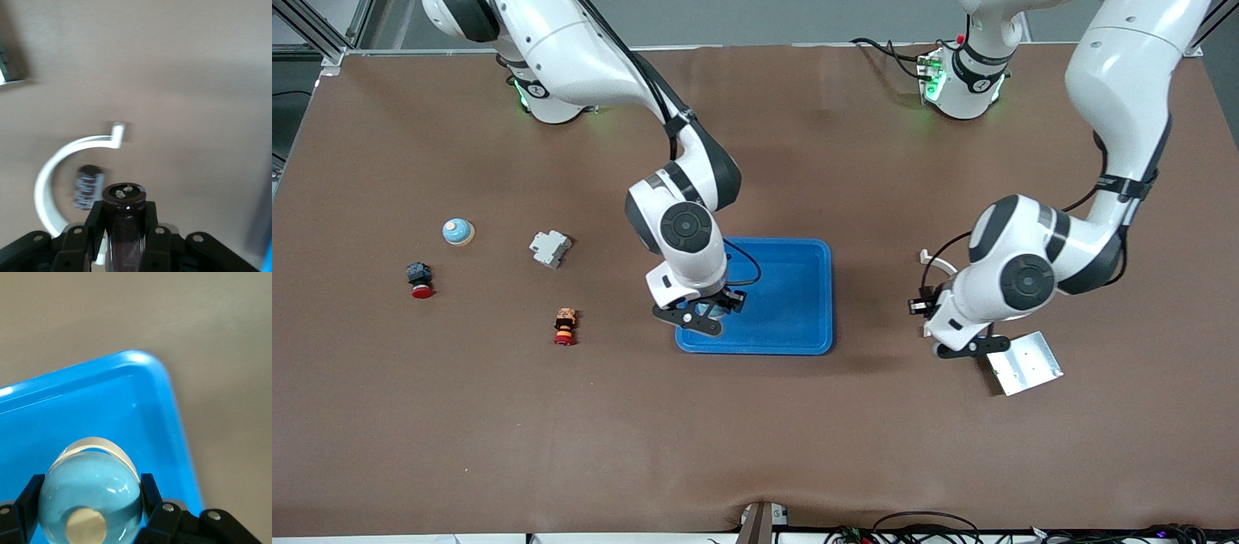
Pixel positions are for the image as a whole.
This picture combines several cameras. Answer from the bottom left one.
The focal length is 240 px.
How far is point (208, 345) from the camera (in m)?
0.25
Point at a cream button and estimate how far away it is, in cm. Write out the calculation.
Location: (86, 527)
Endpoints: (66, 526), (106, 526)
Apparent span = 106 - 66 = 40 px
Actual span ≈ 2.0 cm
Depth = focal length · actual span / apparent span = 240 · 2.0 / 40 = 12.0 cm
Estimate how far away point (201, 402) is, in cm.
25.8
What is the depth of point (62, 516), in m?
0.12
